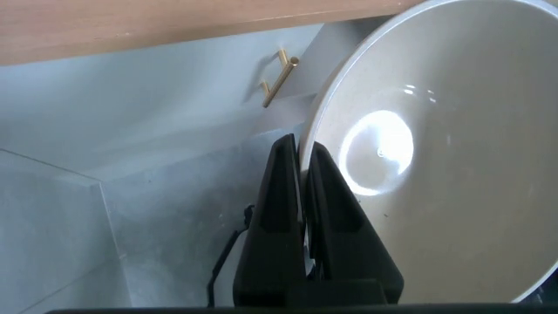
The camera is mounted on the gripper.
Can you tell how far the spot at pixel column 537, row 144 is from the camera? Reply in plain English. Seen from the camera, the spot at pixel column 537, row 144 lies at a depth of 14.6 cm.
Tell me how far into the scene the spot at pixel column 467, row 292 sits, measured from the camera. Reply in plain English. From the viewpoint of this photo, the spot at pixel column 467, row 292 is 14.7 cm away.
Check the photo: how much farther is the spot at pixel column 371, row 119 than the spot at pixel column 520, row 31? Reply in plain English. The depth gap between the spot at pixel column 520, row 31 and the farther spot at pixel column 371, row 119 is 4.1 cm.
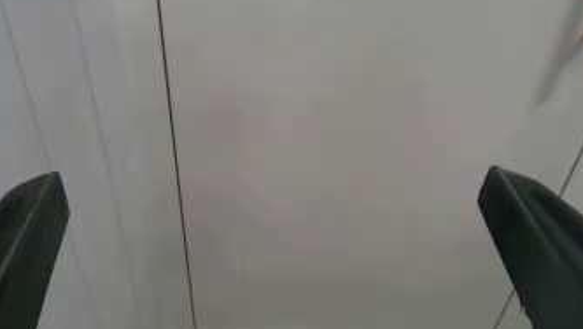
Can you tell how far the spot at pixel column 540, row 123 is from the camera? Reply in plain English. Seen from the camera, the spot at pixel column 540, row 123 lies at a depth of 54.8 cm.
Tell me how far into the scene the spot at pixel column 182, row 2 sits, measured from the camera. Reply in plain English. From the viewpoint of this photo, the spot at pixel column 182, row 2 is 43.5 cm away.
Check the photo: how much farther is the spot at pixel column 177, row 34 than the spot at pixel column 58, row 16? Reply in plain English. The depth gap between the spot at pixel column 58, row 16 and the farther spot at pixel column 177, row 34 is 13.9 cm.
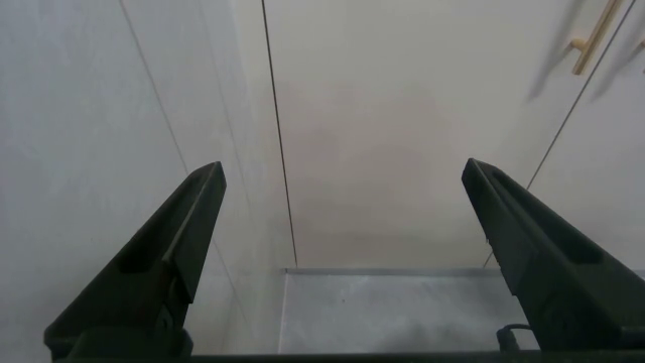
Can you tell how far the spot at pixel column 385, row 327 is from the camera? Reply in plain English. Seen from the camera, the spot at pixel column 385, row 327 lies at a depth of 68.1 cm.
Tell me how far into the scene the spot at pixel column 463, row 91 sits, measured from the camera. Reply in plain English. From the viewpoint of this photo, the spot at pixel column 463, row 91 is 40.0 cm away.
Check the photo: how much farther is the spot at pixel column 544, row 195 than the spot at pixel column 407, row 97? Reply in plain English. The depth gap between the spot at pixel column 407, row 97 and the farther spot at pixel column 544, row 195 is 12.8 cm.
